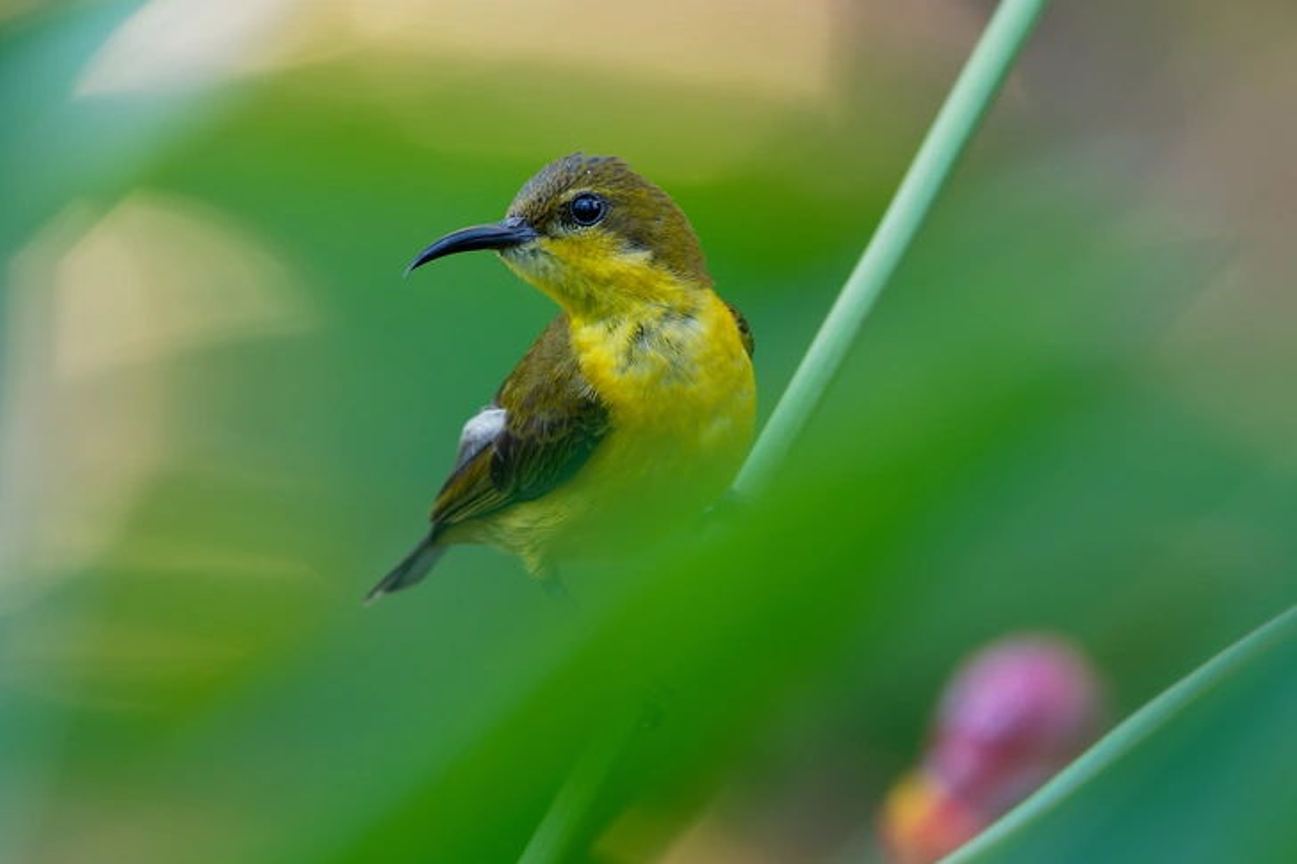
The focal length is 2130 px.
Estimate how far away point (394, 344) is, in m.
0.301
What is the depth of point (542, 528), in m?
0.333
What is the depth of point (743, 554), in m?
0.155
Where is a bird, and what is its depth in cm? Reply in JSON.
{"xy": [597, 383], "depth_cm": 31.1}
